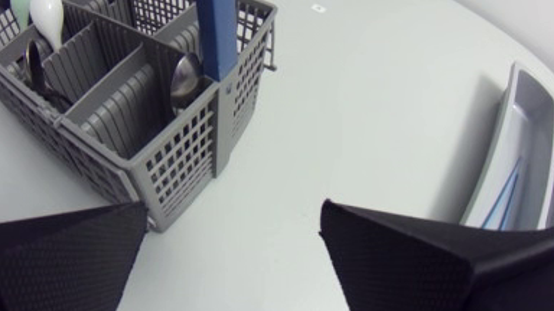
### I'm trying to figure out how much farther back pixel column 335, row 192 is than the dark metal spoon at column 182, row 79. Any idea?
A: 12.5 cm B: 7.8 cm
A

### Tell me which of pixel column 257, row 147 and pixel column 336, row 307 sits nearer to the lens.
A: pixel column 336, row 307 B: pixel column 257, row 147
A

### I'd like the distance from the camera to pixel column 127, row 79.
A: 8.5 cm B: 18.4 cm
B

### what's the gap in depth from pixel column 65, row 35 to pixel column 403, row 149
A: 9.2 cm B: 3.4 cm C: 5.6 cm D: 2.1 cm
A

### Q: distance between the dark metal spoon at column 182, row 79 and pixel column 403, row 149?
A: 23.8 cm B: 12.2 cm
A

### Can you measure pixel column 65, row 35 to pixel column 46, row 9?
A: 4.3 cm B: 6.1 cm C: 3.0 cm
A

